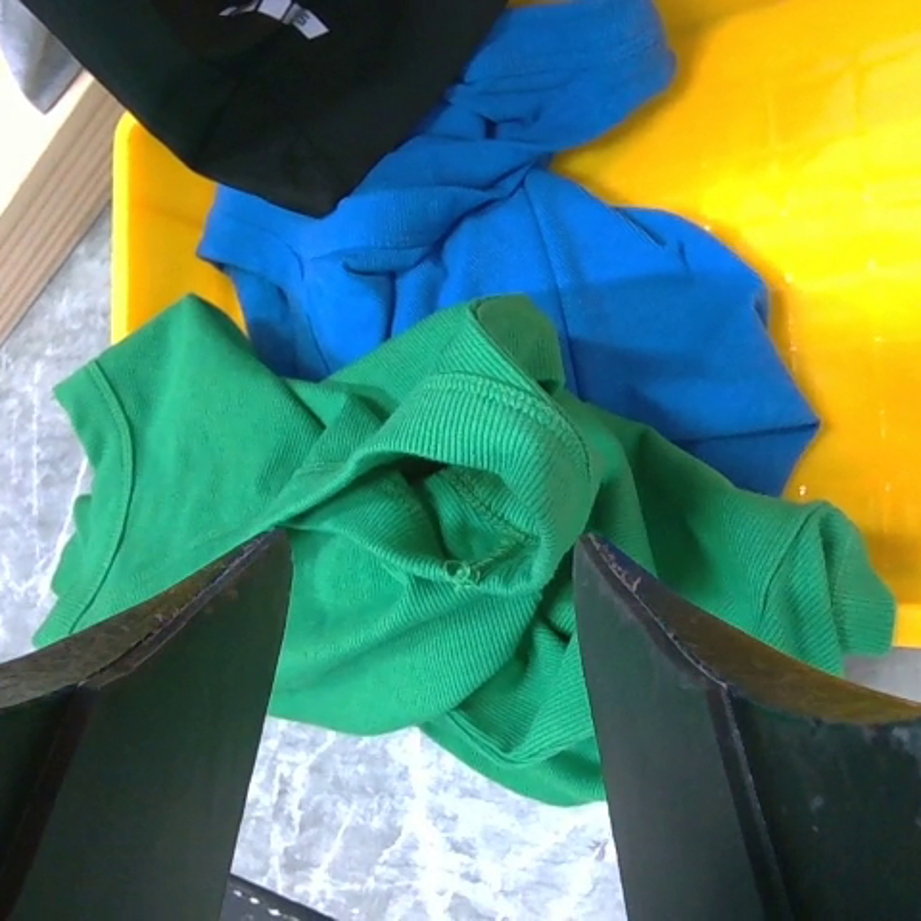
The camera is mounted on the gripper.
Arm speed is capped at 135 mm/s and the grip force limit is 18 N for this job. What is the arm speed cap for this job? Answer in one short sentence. The arm speed is capped at 135 mm/s.
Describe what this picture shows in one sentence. Two dark gripper jaws are positioned around a crumpled green garment that hangs over the edge of a yellow container, with blue and black fabric items behind it.
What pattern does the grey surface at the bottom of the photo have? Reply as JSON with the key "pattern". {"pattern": "marbled"}
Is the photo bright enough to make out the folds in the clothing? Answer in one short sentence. Yes, the scene is brightly lit and the folds are easy to see.
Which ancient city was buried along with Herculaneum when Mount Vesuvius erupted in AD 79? Pompeii
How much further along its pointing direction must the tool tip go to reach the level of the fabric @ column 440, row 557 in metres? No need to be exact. 0.04 m.
